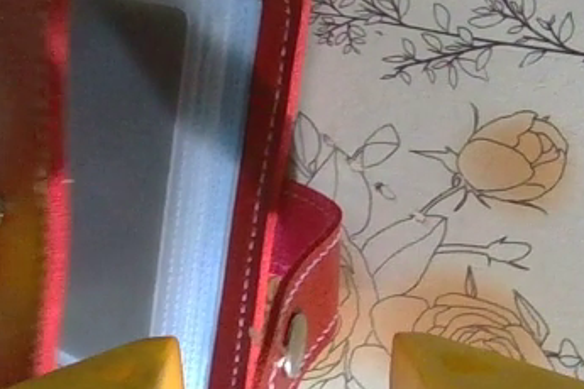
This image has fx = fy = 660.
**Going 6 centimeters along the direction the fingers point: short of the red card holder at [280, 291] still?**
No

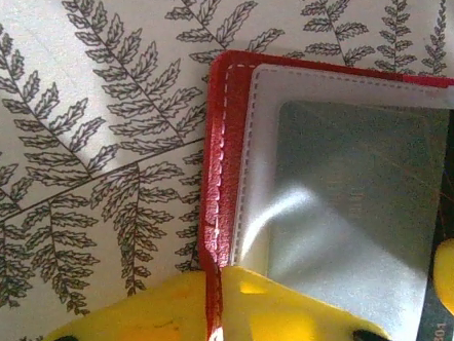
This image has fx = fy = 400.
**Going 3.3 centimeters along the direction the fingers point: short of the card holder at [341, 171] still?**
No

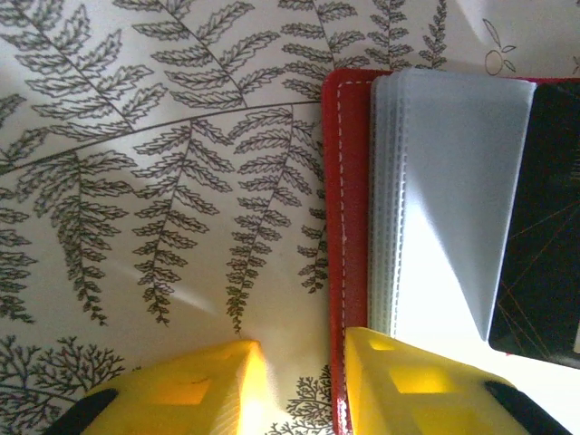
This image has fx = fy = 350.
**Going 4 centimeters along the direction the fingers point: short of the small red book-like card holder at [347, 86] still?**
No

